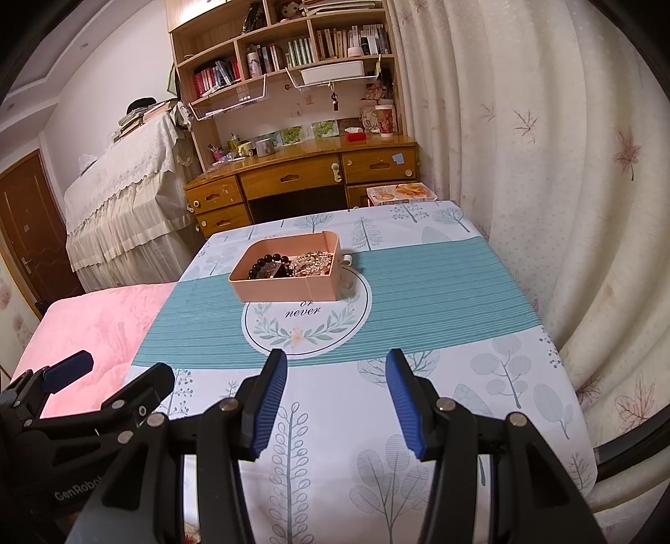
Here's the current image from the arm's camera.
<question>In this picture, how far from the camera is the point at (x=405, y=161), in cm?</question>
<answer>102.2 cm</answer>
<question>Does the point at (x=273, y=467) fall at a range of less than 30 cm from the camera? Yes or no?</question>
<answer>Yes</answer>
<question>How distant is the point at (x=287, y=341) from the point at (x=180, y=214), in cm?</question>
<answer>131.4 cm</answer>
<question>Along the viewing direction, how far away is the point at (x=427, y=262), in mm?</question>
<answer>420 mm</answer>
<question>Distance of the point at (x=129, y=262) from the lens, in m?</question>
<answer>1.280 m</answer>
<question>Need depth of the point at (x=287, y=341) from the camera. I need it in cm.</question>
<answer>34.0 cm</answer>
